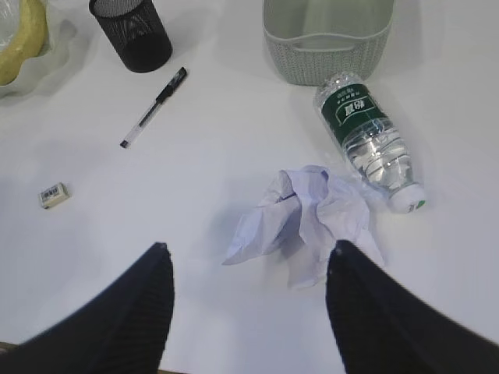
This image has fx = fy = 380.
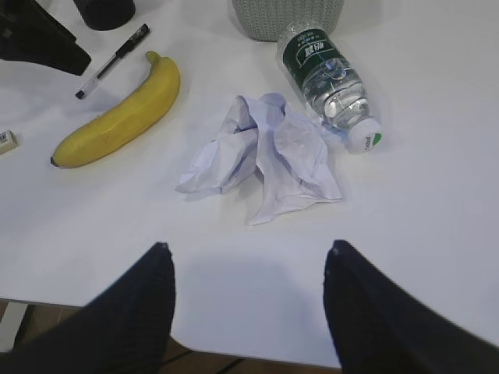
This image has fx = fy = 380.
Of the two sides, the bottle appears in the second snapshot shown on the right.
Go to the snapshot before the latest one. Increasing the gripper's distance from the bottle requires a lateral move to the left.
